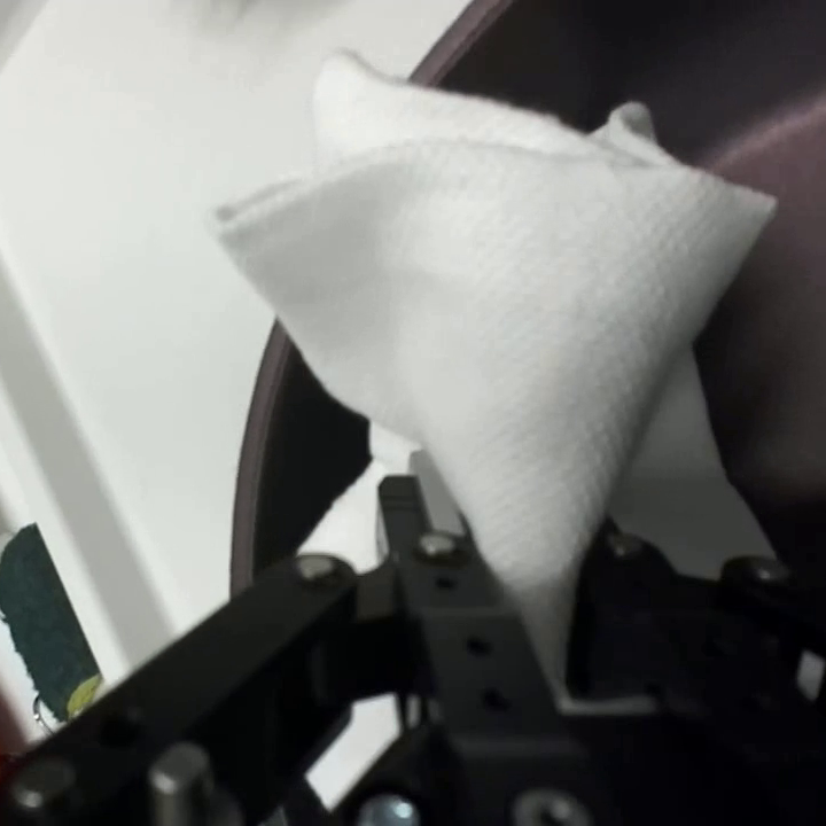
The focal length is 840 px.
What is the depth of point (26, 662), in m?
0.324
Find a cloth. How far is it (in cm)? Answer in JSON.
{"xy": [490, 265], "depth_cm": 12.5}
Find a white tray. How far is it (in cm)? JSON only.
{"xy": [87, 118], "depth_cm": 32.3}
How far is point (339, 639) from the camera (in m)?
0.119
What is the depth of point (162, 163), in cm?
30.1
